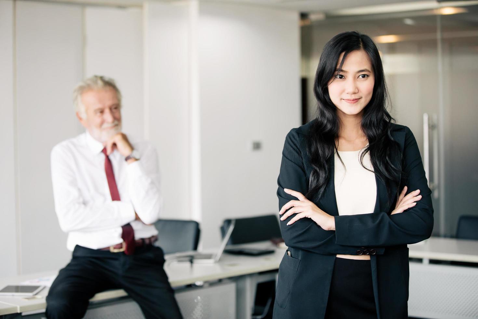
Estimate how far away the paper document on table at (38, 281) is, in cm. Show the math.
Edge pixels: (20, 283), (55, 277)
Actual span ~ 19.4 cm
Span in pixels = sqrt((55 - 20)**2 + (283 - 277)**2) = 36 px
Focal length ~ 490 px
Distance = focal length * actual span / span in pixels = 490 * 19.4 / 36 = 264.1 cm
